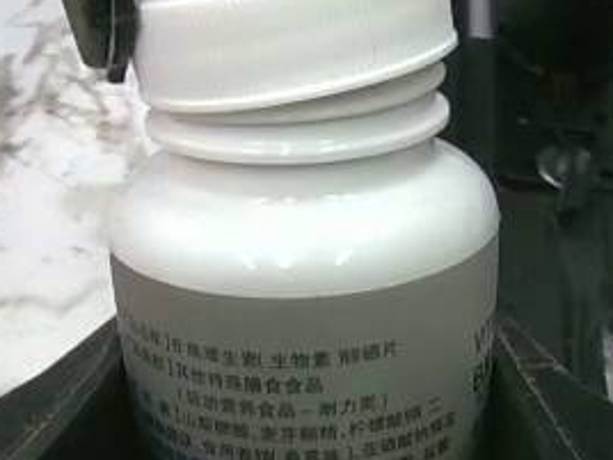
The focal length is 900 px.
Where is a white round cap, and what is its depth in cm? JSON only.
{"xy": [309, 21], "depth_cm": 9.0}
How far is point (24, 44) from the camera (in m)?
0.47
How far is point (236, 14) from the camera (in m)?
0.09
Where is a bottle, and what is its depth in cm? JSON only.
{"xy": [303, 243], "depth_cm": 9.4}
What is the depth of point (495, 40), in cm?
49.8
